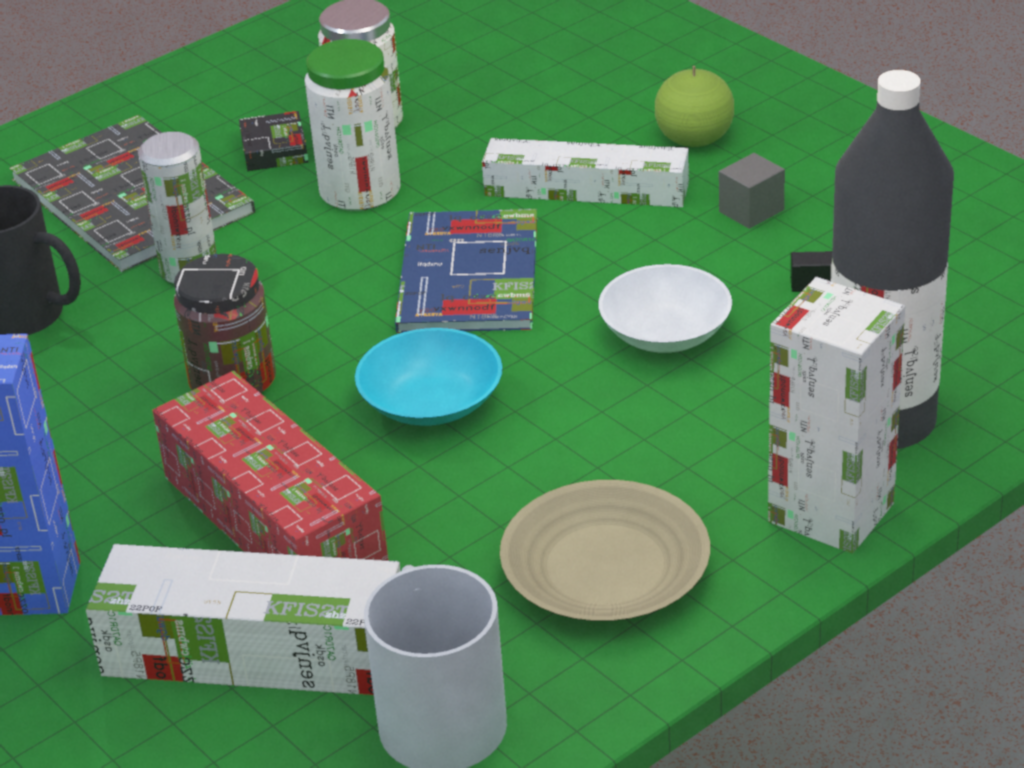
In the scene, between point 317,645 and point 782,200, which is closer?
point 317,645

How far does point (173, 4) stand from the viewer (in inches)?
152.58

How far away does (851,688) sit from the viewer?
8.236 feet

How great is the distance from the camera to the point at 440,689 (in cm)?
151.5

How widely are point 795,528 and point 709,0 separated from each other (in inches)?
85.71

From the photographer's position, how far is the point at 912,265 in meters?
1.702

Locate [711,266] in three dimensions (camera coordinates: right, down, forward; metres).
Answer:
(0.177, -0.104, 2.025)

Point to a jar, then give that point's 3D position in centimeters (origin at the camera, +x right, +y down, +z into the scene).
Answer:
(352, 124), at (-14.5, -23.5, 206.6)

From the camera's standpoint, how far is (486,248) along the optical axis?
6.718 feet

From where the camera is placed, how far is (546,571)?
5.619 ft

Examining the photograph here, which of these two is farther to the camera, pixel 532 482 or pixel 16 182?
pixel 16 182

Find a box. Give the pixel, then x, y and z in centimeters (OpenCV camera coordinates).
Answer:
(273, 141), at (-23.0, -23.4, 219.6)

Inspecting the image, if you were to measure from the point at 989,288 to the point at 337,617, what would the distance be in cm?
70.2

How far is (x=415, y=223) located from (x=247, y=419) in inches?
14.88

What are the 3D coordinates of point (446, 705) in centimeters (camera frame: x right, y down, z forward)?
(-4.4, 21.5, 152.5)

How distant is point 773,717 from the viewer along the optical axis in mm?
2482

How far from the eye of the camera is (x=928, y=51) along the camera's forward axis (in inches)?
141.84

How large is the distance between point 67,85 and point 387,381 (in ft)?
6.353
